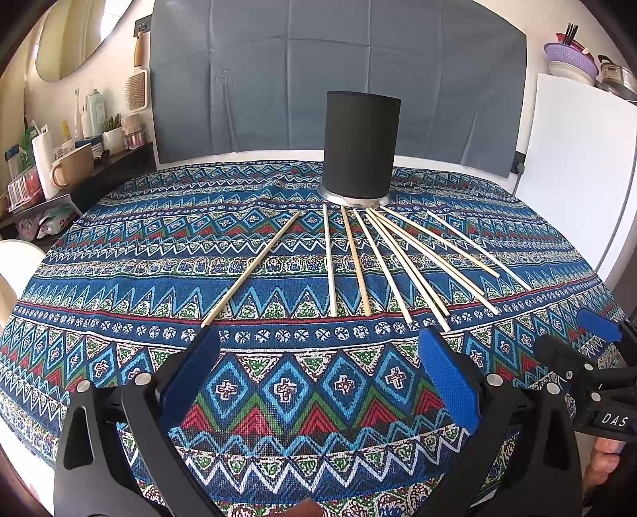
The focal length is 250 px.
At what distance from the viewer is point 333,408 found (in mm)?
127

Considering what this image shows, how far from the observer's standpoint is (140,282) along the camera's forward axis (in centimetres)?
19.7

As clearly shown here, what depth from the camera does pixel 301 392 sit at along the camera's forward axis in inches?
5.34

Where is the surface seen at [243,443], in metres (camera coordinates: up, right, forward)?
(-0.104, -0.042, 0.104)

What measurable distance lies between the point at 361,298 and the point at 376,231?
0.390 ft

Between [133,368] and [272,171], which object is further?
[272,171]

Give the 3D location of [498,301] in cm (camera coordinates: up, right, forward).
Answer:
(-4.4, 18.8, 20.2)

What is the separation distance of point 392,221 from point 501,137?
69.6 centimetres

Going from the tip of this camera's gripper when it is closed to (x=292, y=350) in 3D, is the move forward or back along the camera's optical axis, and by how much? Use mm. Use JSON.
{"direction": "forward", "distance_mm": 29}

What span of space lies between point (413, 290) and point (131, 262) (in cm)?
29.9

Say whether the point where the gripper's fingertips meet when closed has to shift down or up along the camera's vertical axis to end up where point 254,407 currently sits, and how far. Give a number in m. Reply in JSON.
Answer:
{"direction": "down", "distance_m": 0.054}

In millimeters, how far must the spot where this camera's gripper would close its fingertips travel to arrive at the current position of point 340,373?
46

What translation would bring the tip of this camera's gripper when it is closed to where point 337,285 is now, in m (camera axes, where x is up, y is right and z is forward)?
(0.012, 0.017, 0.084)

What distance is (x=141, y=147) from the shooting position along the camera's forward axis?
1.581ft

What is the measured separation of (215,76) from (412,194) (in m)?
0.55

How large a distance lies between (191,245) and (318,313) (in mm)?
166

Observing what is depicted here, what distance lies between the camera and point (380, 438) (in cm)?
11.1

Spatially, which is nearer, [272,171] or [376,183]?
[376,183]

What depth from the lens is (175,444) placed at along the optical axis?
0.307ft

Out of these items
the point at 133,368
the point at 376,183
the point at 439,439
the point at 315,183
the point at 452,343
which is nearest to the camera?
the point at 439,439

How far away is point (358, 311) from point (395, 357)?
0.05m

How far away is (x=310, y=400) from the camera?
131 mm

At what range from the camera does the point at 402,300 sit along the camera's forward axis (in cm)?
19.8

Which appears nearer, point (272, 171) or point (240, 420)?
point (240, 420)

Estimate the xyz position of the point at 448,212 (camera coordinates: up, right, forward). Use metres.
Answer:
(0.076, 0.214, 0.355)

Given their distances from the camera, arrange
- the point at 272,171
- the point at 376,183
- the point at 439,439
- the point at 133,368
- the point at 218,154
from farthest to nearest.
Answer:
1. the point at 218,154
2. the point at 272,171
3. the point at 376,183
4. the point at 133,368
5. the point at 439,439

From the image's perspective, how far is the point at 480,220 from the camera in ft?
1.16
